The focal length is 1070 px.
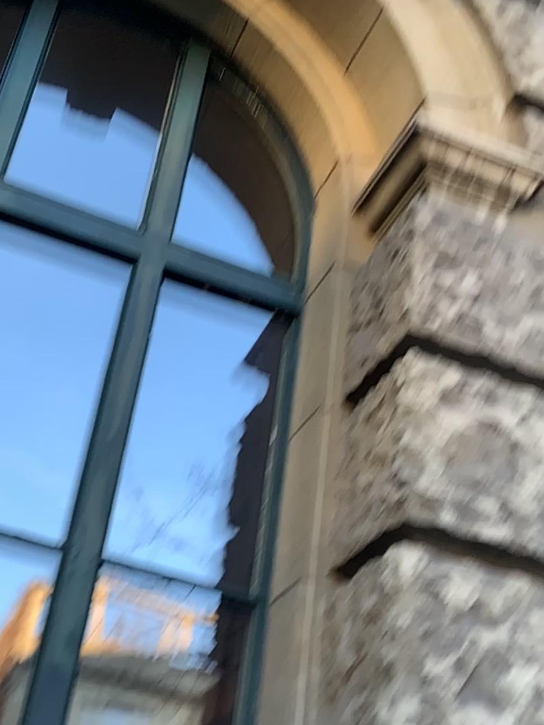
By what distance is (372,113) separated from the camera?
3423 millimetres

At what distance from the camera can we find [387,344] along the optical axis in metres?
2.76

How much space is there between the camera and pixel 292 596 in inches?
103

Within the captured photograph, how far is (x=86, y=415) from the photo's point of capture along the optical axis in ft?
9.73

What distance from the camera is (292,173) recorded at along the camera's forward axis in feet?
11.9

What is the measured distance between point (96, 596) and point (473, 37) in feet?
6.77

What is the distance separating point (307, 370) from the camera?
3.13 metres

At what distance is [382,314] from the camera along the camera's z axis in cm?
283

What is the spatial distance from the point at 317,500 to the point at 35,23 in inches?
74.2

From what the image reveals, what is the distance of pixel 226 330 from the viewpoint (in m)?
3.37

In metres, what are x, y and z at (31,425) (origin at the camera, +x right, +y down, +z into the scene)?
(-0.65, 0.17, 2.86)

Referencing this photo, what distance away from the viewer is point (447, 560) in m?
2.37

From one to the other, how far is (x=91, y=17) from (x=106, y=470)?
1.80m

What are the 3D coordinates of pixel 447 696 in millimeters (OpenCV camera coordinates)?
(357, 678, 2170)

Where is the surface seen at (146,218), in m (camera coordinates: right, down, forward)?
(-0.39, -0.45, 3.34)
